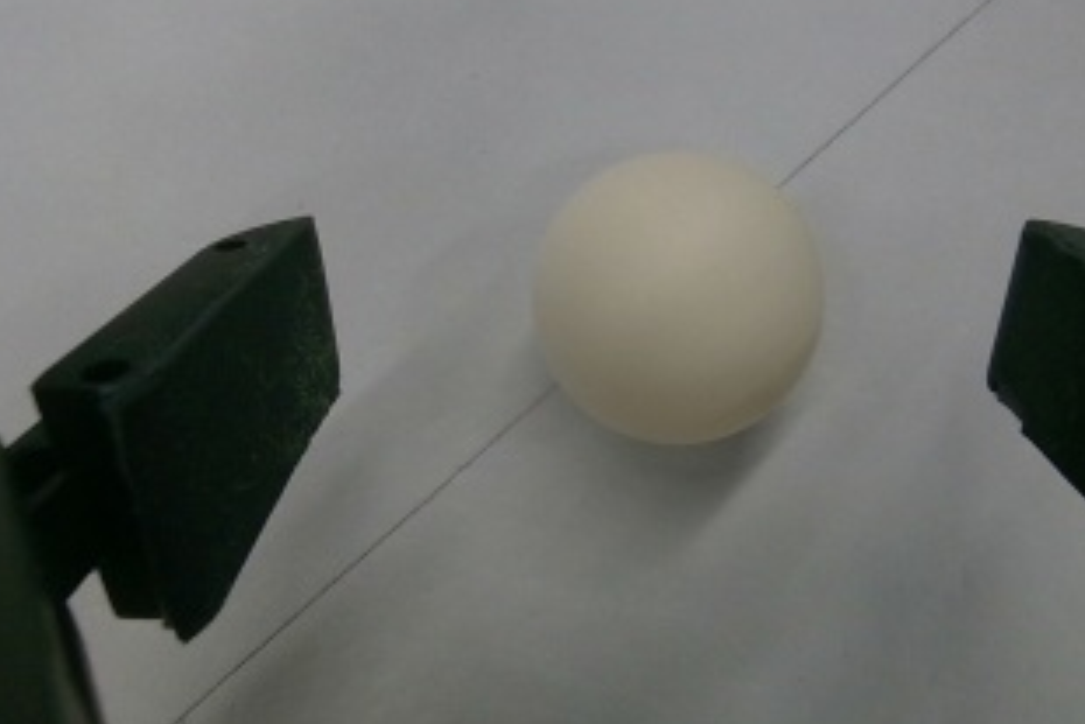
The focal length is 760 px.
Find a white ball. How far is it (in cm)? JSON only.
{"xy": [680, 271], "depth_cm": 8.9}
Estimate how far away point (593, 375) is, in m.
0.10
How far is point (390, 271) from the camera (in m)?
0.12
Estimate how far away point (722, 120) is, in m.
0.14
